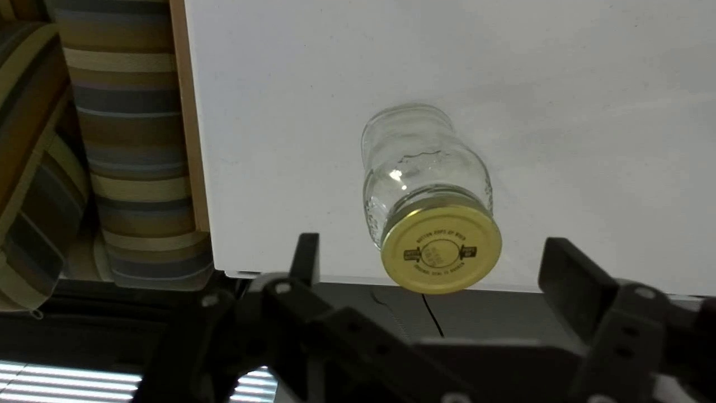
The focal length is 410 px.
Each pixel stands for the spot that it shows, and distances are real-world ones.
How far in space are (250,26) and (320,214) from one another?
18.1cm

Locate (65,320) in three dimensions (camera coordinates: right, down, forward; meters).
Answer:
(-0.518, 0.206, 0.727)

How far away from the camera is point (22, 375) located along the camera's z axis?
79.9 cm

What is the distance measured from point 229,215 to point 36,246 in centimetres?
18.9

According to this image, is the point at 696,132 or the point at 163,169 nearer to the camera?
the point at 696,132

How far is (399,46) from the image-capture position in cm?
34.2

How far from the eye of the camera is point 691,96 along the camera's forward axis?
0.360 meters

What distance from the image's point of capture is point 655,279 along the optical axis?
0.449 meters

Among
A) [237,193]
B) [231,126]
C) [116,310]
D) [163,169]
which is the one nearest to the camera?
[231,126]

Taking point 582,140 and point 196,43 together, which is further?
point 582,140

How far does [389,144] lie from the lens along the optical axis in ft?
0.926

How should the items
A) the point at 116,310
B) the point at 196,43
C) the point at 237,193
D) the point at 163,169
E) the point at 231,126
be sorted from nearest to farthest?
1. the point at 196,43
2. the point at 231,126
3. the point at 237,193
4. the point at 163,169
5. the point at 116,310

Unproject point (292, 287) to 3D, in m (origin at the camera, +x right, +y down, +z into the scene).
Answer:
(-0.018, 0.024, 0.115)

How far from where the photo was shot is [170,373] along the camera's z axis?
8.3 centimetres

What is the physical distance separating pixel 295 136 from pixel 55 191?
0.269 m

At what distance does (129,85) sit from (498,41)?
13.64 inches

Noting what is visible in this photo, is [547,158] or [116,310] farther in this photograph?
[116,310]

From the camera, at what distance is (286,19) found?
33.3cm

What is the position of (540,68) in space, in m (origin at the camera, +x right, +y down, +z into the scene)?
(0.155, -0.115, 0.350)

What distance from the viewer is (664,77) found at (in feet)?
1.157

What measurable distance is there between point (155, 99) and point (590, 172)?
43.2cm

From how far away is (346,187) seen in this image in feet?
1.314

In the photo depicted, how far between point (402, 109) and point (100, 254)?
16.48 inches
